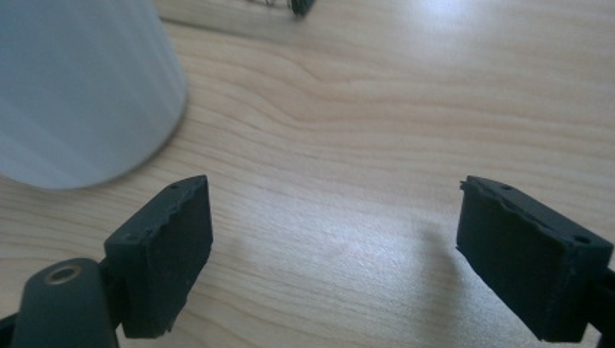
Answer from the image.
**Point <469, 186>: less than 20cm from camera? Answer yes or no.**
yes

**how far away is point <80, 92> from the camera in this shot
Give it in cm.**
Roughly 8.9cm.

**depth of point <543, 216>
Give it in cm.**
6.6cm from the camera.

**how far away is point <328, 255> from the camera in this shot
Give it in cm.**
Roughly 11.0cm from the viewpoint.

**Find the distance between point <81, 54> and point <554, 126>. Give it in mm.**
About 172mm apart.

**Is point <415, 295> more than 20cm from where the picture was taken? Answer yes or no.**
no

